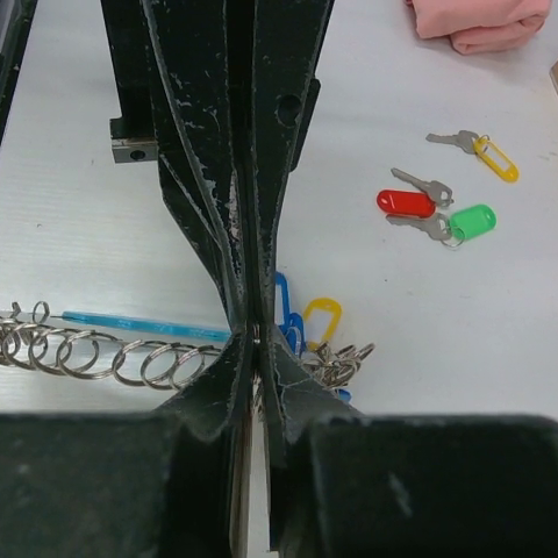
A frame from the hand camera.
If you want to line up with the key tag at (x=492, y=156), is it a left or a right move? right
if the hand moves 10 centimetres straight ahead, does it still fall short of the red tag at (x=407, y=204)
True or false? true
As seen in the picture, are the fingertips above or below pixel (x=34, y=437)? above
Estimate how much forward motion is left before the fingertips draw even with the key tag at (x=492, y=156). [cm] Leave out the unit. 25.1
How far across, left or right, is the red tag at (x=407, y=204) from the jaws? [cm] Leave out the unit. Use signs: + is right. +11.3
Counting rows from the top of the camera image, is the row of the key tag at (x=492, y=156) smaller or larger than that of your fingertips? smaller
